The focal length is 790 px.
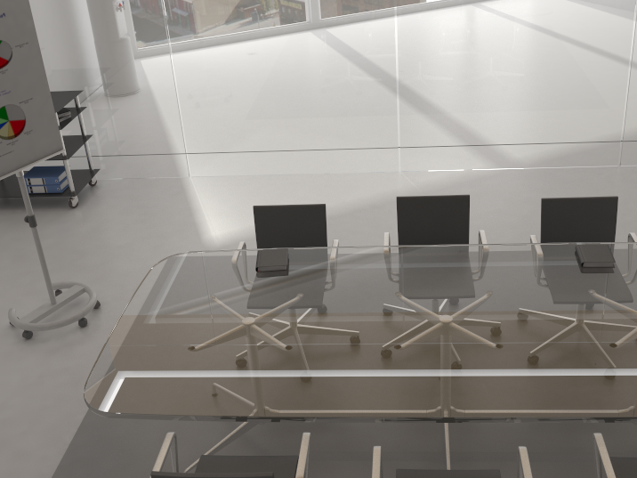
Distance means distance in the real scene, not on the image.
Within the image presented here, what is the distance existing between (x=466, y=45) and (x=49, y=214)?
3.70 metres

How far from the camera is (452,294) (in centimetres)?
371

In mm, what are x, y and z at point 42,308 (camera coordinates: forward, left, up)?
(5079, 1752, -440)

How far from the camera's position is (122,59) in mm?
6668

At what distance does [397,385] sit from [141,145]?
4.54 metres

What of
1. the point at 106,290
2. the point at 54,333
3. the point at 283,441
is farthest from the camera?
the point at 106,290

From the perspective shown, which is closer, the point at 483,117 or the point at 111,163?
the point at 483,117

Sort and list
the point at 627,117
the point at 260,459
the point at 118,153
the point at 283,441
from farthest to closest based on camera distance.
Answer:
the point at 118,153 → the point at 627,117 → the point at 283,441 → the point at 260,459

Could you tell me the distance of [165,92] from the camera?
6.77m

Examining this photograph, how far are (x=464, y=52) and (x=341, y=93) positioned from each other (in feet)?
3.52

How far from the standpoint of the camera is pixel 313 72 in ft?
21.5

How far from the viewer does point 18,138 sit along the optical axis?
15.2 ft

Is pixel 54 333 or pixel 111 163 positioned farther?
pixel 111 163

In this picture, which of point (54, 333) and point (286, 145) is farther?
point (286, 145)

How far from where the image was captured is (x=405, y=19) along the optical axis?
6.28 m

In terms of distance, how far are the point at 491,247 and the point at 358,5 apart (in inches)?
116

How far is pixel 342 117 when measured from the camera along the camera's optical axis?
6715 mm

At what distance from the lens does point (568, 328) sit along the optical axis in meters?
3.39

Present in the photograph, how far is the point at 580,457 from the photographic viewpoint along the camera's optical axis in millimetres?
3698

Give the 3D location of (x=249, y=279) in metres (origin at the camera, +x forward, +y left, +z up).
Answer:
(3.97, 0.34, -0.20)

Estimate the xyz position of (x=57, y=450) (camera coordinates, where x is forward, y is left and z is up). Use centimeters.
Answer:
(404, 132, -107)

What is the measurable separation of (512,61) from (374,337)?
370 cm

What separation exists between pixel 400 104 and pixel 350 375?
382 centimetres
